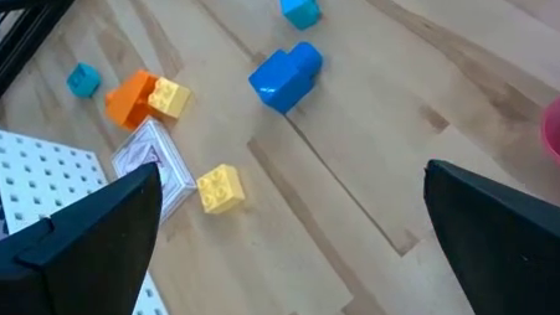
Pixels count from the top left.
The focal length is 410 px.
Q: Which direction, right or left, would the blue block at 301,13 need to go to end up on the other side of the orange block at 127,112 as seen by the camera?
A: Left.
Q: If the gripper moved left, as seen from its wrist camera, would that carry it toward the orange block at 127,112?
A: Yes.
